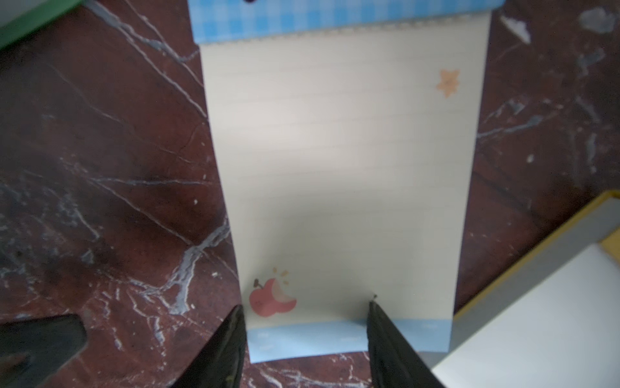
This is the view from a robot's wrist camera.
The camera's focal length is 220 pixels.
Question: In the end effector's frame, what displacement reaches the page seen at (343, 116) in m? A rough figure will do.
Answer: 0.01 to the right / 0.08 up / 0.01 forward

